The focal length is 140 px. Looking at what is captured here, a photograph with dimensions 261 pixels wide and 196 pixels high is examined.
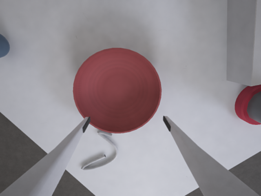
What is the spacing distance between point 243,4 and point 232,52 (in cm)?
7.4

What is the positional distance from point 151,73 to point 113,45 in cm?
8.8

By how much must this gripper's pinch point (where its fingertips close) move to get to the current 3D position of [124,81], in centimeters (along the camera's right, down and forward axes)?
(-0.8, -5.5, 12.2)

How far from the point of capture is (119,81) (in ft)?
0.921

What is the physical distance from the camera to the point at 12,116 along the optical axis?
0.294m

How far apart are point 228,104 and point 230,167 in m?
0.175

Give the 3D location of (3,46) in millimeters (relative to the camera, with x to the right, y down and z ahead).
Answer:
(-205, -83, 231)

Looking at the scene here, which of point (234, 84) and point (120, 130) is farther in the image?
point (234, 84)

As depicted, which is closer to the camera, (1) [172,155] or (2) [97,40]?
(2) [97,40]

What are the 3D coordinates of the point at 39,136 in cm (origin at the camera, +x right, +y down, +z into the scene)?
(-19.5, 8.2, 31.0)

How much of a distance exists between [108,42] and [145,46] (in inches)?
2.65

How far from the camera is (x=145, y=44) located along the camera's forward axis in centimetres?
26.8

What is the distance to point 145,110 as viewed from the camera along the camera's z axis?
283 mm

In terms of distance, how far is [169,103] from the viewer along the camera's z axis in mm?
303

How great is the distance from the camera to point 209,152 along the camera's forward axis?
345 mm

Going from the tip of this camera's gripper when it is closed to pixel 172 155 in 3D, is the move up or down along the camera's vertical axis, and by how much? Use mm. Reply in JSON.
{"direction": "down", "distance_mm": 115}

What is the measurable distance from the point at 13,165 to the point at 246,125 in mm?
1481

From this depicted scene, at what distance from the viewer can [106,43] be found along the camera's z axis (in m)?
0.264

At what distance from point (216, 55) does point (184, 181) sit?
1.011 feet

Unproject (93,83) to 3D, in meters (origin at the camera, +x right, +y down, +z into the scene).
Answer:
(-0.071, -0.027, 0.275)

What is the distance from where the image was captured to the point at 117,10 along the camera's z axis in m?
0.249

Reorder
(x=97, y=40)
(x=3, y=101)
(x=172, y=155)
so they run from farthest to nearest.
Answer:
1. (x=172, y=155)
2. (x=3, y=101)
3. (x=97, y=40)

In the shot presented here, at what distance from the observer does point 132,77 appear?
0.918 ft

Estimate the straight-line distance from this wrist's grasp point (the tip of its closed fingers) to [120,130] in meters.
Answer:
0.124

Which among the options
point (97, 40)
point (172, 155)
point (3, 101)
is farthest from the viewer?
point (172, 155)

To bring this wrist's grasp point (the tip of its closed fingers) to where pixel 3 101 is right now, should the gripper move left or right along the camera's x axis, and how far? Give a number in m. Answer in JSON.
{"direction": "left", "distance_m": 0.247}

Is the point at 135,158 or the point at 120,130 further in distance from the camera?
the point at 135,158
